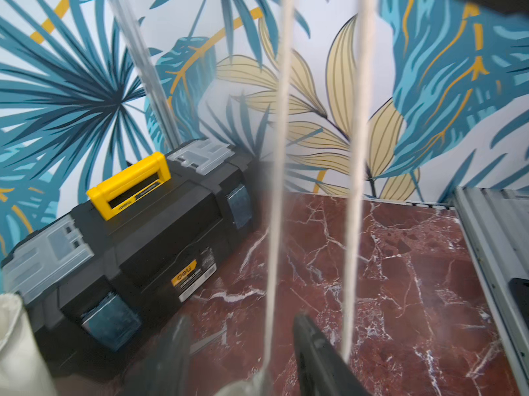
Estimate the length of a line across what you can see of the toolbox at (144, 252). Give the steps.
Physical span ≈ 23.3 cm
Endpoints: (95, 187), (182, 302)
Apparent span = sqrt((182 - 95)^2 + (302 - 187)^2) = 144 px
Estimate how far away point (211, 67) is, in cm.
54.2
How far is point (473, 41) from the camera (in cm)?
35.8
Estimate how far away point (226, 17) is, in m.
0.46
